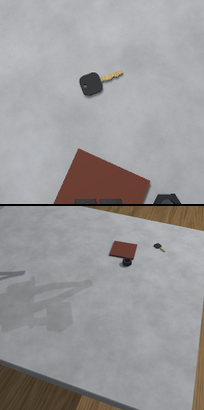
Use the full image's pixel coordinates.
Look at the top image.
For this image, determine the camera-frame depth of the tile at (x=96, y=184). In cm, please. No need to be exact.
41 centimetres

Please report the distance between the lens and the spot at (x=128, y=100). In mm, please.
440 millimetres

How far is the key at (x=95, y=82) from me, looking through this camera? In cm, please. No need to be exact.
44 centimetres

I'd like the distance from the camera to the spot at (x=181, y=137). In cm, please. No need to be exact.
43 centimetres

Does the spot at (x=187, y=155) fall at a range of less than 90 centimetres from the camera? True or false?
true

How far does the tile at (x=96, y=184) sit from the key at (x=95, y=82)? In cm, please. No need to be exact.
11 centimetres

